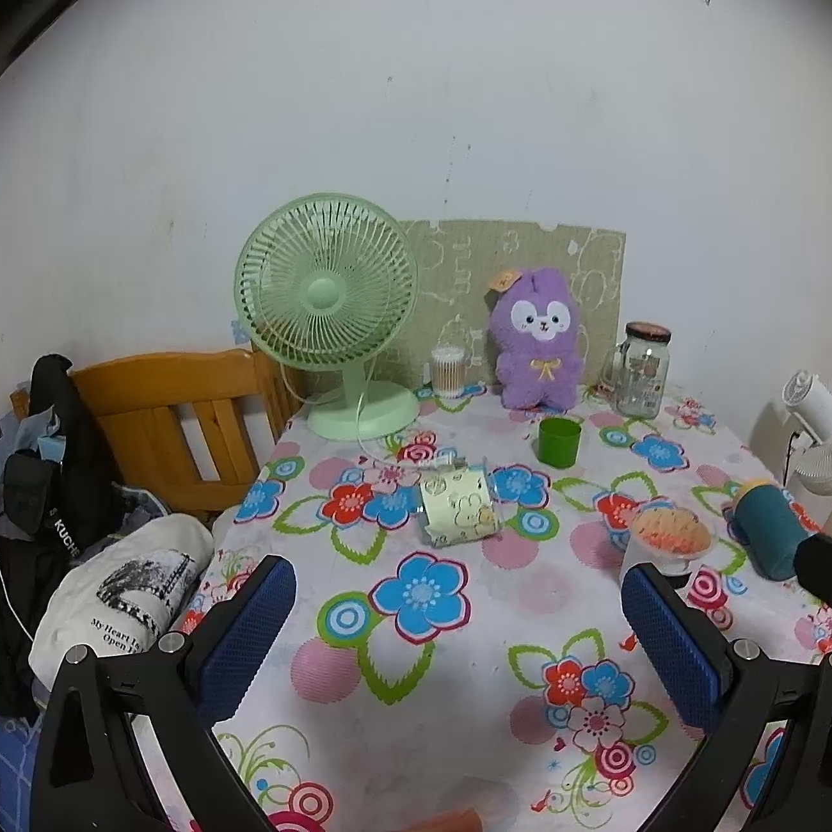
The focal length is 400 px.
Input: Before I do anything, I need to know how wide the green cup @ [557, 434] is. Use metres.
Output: 0.048 m
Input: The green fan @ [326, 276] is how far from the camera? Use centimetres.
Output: 37.8 cm
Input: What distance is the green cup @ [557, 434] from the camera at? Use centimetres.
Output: 48.3 cm
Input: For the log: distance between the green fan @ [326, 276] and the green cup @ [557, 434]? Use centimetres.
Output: 33.1 cm
